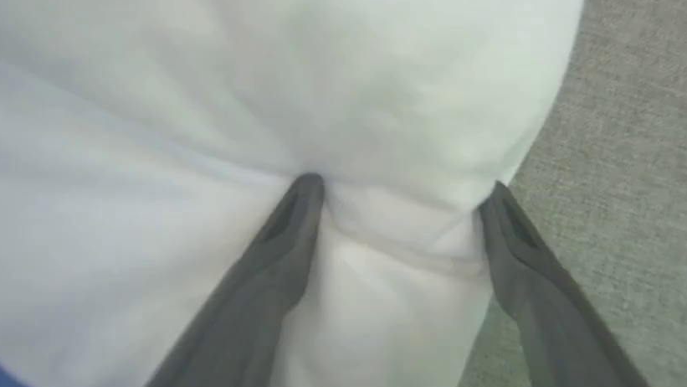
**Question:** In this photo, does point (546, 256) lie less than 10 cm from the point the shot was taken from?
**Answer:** Yes

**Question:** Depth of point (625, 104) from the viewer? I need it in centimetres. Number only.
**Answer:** 8.6

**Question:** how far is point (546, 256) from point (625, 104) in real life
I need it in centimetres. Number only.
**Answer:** 4.1

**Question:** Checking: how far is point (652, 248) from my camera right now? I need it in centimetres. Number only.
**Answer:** 8.5

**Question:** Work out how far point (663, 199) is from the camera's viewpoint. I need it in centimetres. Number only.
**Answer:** 8.5

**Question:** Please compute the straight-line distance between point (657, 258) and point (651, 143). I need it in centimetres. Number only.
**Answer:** 2.5

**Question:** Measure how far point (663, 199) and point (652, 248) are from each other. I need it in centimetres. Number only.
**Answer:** 1.1

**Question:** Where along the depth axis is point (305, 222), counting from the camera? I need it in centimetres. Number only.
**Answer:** 9.2

